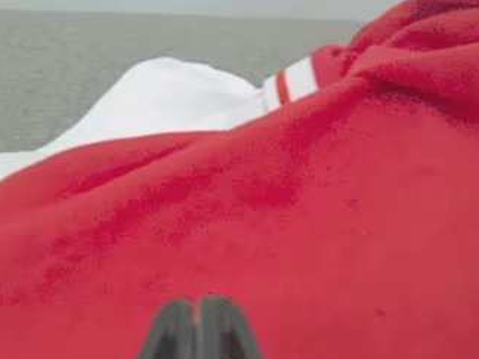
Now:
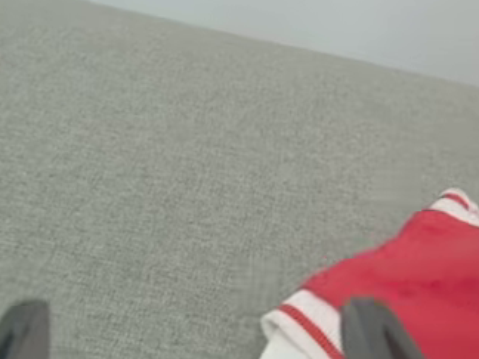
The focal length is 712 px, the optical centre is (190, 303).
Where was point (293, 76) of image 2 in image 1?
[55, 53]
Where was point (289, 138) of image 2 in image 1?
[35, 141]
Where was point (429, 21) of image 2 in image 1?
out of view
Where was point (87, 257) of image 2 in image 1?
out of view
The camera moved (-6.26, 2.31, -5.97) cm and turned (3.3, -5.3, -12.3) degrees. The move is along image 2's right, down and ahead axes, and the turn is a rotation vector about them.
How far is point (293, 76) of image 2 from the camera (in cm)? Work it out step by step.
In image 1: (55, 53)
Lens distortion: small
Corrected for the turn = (55, 53) rotated by (-3.3, 5.3, 12.3) degrees = (174, 85)
Shift in x = 174 - 293 = -119 px
Pixels from centre = 174 - 190 = -16 px
Depth = (focal length * move right - pixels from centre * move ahead) / shift = (712 * (-6.26) - (-16) * (-5.97)) / (-119) = (-4457.12 - 95.52) / (-119) = -4552.64 / (-119) = 38.3 cm
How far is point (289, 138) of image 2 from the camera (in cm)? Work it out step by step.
In image 1: (35, 141)
Lens distortion: small
Corrected for the turn = (35, 141) rotated by (-3.3, 5.3, 12.3) degrees = (136, 164)
Shift in x = 136 - 289 = -153 px
Pixels from centre = 136 - 190 = -54 px
Depth = (focal length * move right - pixels from centre * move ahead) / shift = (712 * (-6.26) - (-54) * (-5.97)) / (-153) = (-4457.12 - 322.38) / (-153) = -4779.5 / (-153) = 31.2 cm
